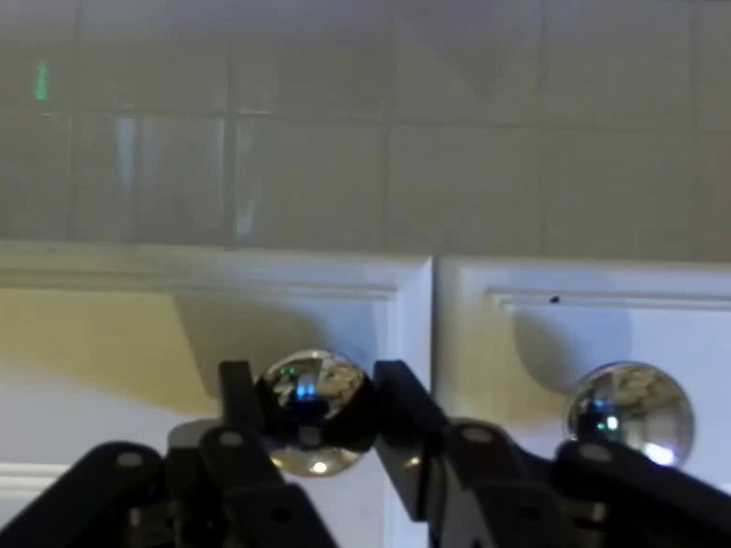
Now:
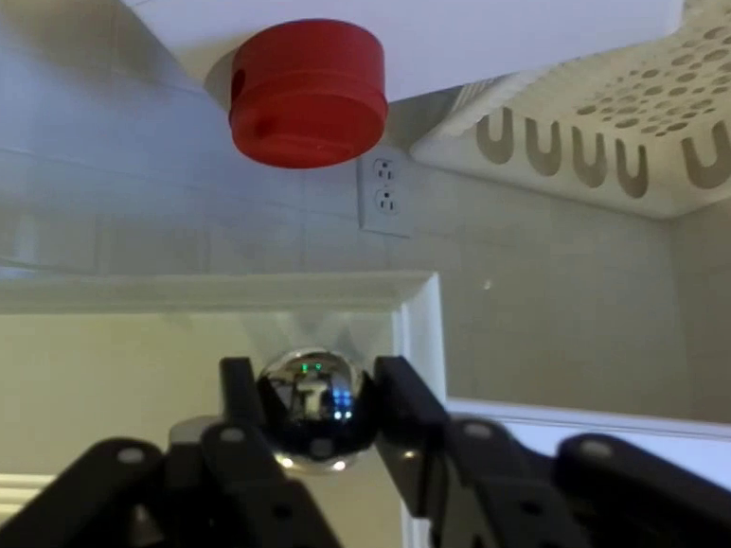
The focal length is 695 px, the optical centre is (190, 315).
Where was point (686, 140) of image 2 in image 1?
out of view
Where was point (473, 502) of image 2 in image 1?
on the gripper
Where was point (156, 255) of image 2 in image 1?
[317, 79]
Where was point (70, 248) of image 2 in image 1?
[198, 85]
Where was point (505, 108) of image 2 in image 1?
out of view
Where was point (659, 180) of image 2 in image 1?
out of view
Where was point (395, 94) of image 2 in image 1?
out of view
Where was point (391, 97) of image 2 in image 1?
out of view
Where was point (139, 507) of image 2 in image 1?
on the gripper
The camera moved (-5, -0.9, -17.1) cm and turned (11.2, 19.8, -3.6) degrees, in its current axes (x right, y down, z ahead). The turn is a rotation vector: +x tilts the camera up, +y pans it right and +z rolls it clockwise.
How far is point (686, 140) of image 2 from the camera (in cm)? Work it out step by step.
Match in image 1: out of view, so can't triangulate
Depth: about 95.6 cm
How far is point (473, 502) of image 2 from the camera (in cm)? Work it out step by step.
Match in image 1: it moves with the camera, so can't triangulate
Depth: about 10.2 cm
